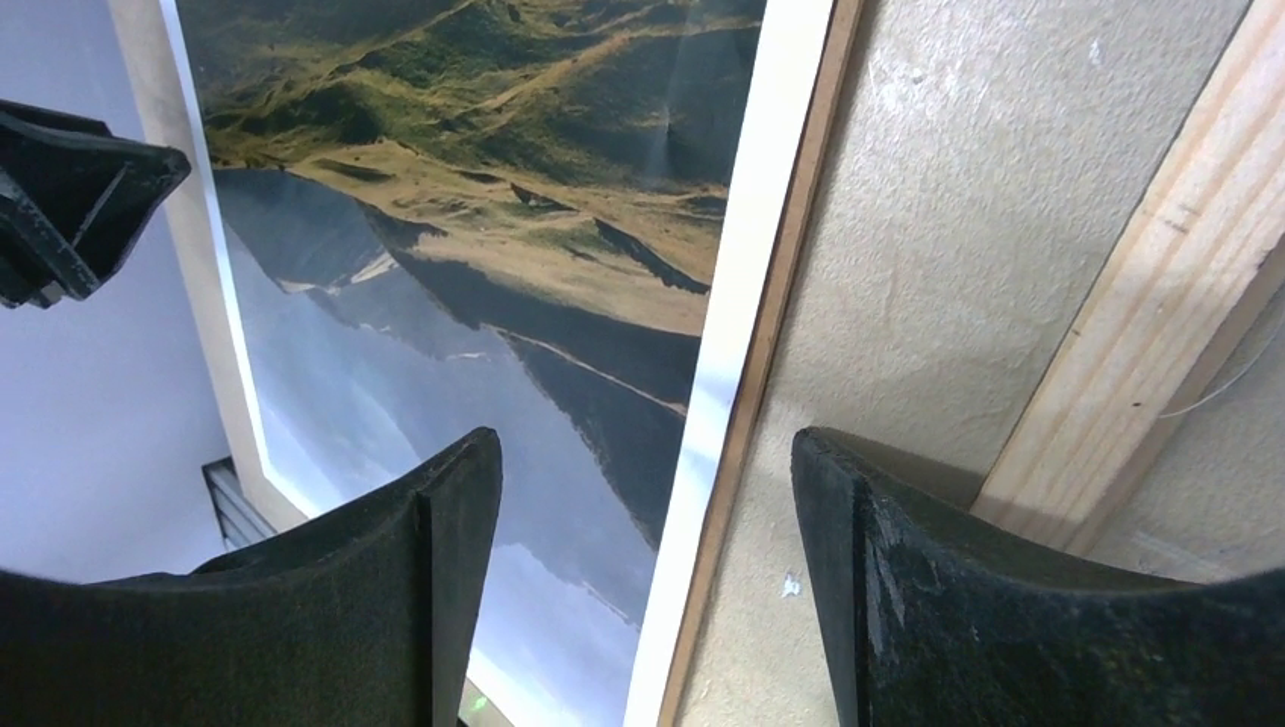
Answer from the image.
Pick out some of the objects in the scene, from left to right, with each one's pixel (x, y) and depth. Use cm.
1. framed mountain picture: [552, 226], 17.7 cm
2. wooden frame: [796, 102], 12.4 cm
3. wooden frame: [828, 93], 12.1 cm
4. wooden frame: [1197, 259], 9.6 cm

